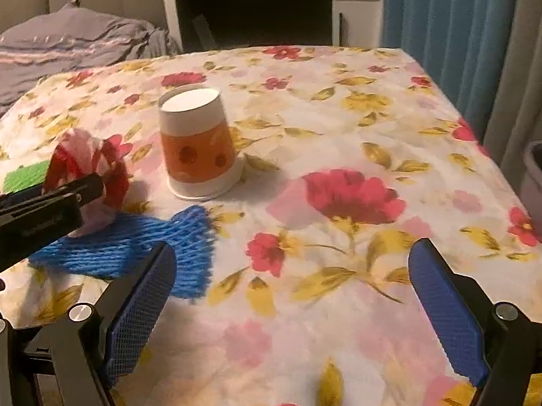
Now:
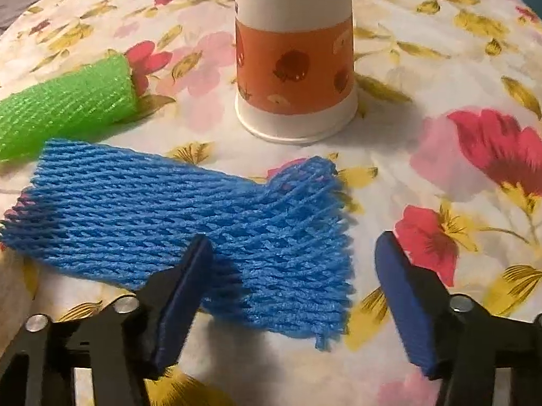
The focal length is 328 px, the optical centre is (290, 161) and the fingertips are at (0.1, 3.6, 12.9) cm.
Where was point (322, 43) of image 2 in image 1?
[203, 140]
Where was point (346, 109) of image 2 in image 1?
[229, 178]
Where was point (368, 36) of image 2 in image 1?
[265, 126]
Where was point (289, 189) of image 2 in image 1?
[178, 221]
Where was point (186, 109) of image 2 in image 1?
[139, 181]
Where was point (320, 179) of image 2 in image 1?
[196, 216]
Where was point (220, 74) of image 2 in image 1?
[162, 159]
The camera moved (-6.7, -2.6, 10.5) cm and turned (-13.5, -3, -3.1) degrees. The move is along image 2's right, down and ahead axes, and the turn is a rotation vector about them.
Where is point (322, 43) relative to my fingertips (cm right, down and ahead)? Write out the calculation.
Match in image 1: (203, 140)
Lens distortion: too large to triangulate
Depth ≈ 13.6 cm
Right of the camera ≈ 1.4 cm
Down from the camera ≈ -5.2 cm
Offset = (right, down, depth) - fingertips = (1.4, -5.2, 13.6) - (0.1, 3.6, 12.9) = (1.3, -8.8, 0.7) cm
Between the fingers? no
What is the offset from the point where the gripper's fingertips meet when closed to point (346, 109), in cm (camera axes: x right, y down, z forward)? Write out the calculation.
Match in image 1: (229, 178)
Lens distortion: small
Without the rotation = (229, 178) rotated by (13.5, 3, 3.1) degrees = (247, 97)
Shift in x = 247 - 346 = -99 px
Pixels from centre = 247 - 290 = -43 px
Depth = (focal length × move right - pixels from centre × move ahead) / shift = (328 × (-6.7) - (-43) × 10.5) / (-99) = (-2197.6 - (-451.5)) / (-99) = -1746.1 / (-99) = 17.6 cm
Right of the camera = (x - centre x) × depth / focal length = (346 - 290) × 17.6 / 328 = 3.0 cm
Down from the camera = (y - centre y) × depth / focal length = (109 - 161) × 17.6 / 328 = -2.8 cm
Offset = (right, down, depth) - fingertips = (3.0, -2.8, 17.6) - (0.1, 3.6, 12.9) = (2.9, -6.4, 4.7) cm
Between the fingers? no
